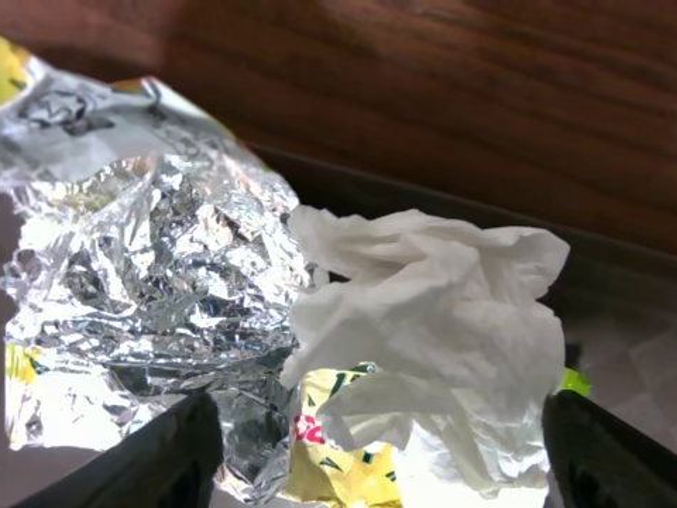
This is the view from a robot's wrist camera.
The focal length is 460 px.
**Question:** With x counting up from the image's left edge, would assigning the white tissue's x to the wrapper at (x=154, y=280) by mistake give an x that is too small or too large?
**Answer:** Too large

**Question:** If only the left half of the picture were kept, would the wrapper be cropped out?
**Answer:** No

